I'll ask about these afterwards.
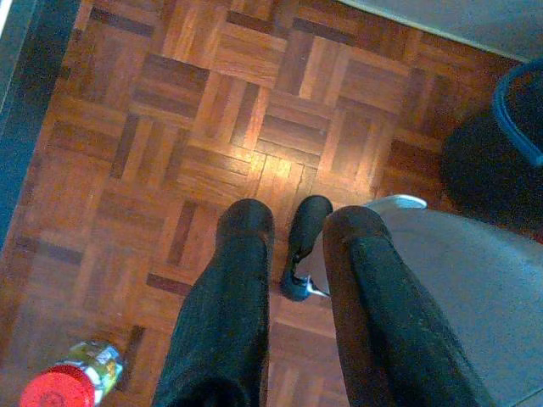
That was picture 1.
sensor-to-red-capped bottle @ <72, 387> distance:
20.3 inches.
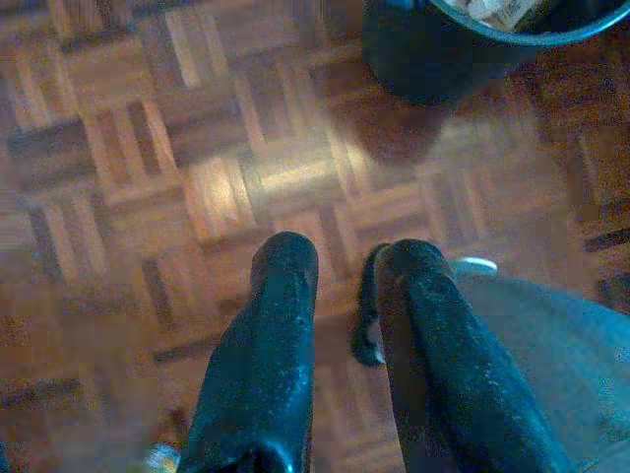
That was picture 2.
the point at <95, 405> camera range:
24.6 inches.
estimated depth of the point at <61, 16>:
24.2 inches.
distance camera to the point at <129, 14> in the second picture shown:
24.4 inches.
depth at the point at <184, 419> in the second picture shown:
24.9 inches.
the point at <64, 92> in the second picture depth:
24.3 inches.
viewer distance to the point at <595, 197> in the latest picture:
26.1 inches.
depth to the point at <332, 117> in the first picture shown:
25.2 inches.
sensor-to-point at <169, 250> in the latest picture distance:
24.6 inches.
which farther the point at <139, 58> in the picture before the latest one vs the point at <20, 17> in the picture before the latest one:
The point at <139, 58> in the picture before the latest one.
